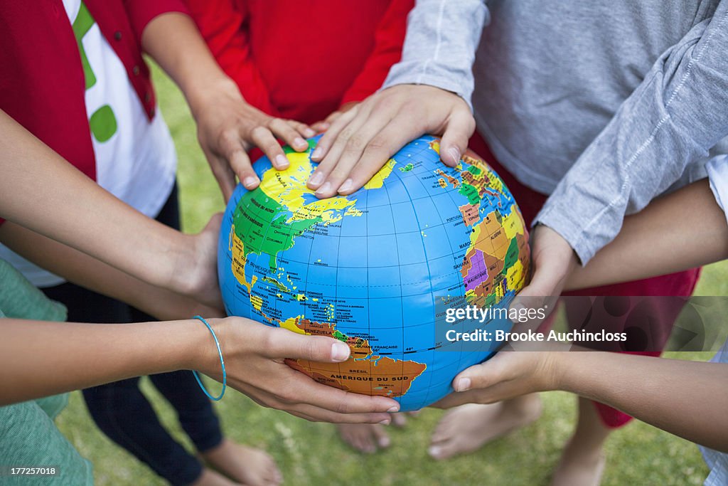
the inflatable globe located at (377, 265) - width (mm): 245
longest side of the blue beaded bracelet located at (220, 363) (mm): 73
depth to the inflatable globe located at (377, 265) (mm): 640
